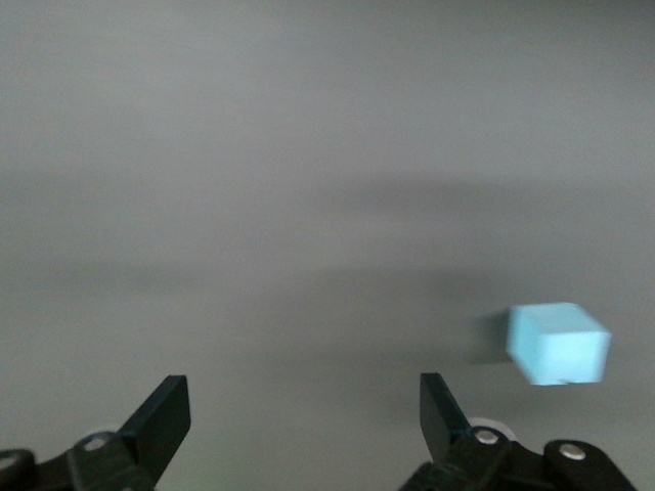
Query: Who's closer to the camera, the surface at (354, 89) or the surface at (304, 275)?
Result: The surface at (354, 89).
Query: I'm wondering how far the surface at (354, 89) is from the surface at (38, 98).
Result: 28.0 centimeters.
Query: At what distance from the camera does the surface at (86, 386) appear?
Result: 44.9 centimeters.
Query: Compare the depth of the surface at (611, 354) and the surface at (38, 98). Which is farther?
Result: The surface at (611, 354).
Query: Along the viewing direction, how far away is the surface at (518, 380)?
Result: 45.6 centimeters.
